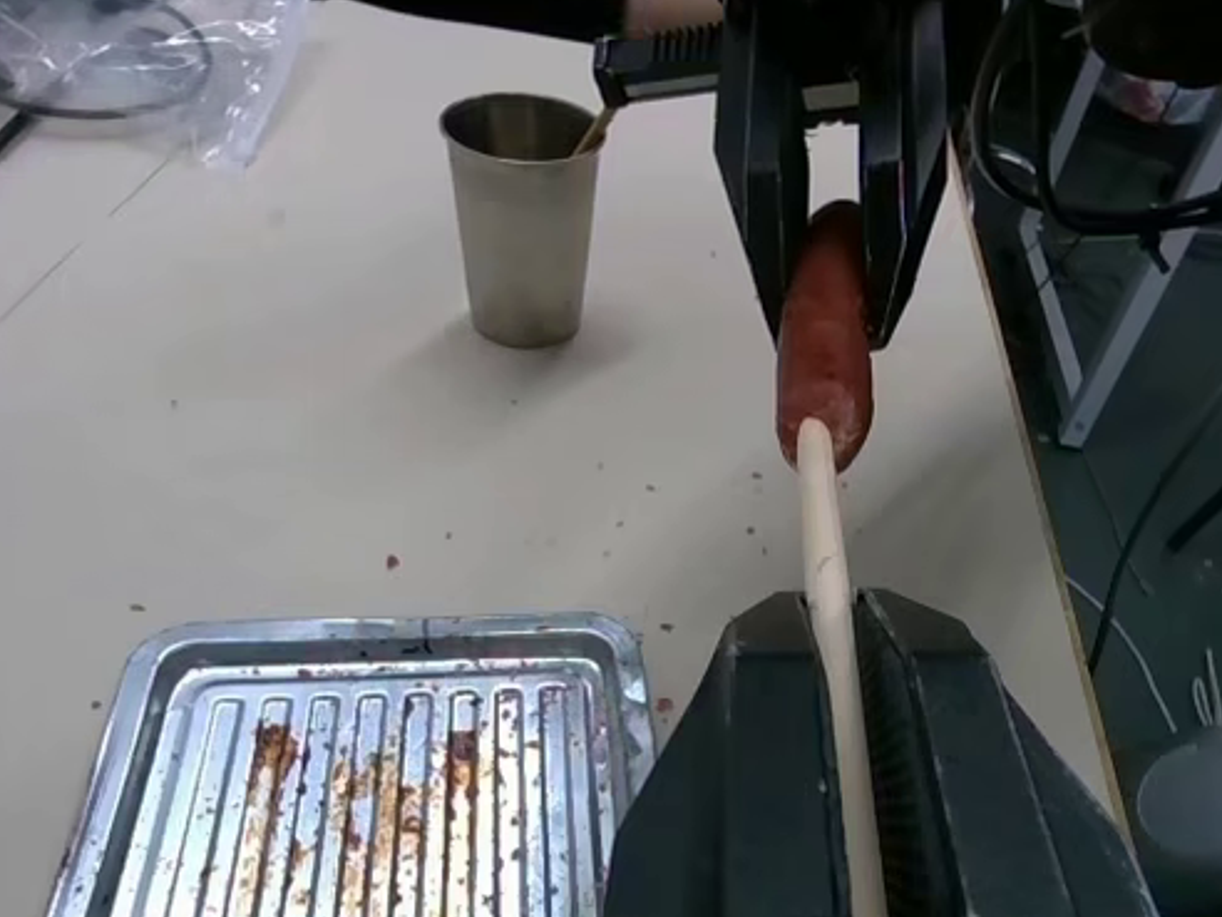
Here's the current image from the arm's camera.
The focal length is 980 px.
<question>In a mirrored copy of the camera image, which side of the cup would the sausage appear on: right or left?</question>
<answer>left</answer>
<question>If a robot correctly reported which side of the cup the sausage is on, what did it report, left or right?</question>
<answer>right</answer>
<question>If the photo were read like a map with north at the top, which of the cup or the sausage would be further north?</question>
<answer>the cup</answer>
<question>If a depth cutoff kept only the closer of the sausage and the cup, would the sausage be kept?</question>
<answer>yes</answer>
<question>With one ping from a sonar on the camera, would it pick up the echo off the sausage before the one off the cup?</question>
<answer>yes</answer>
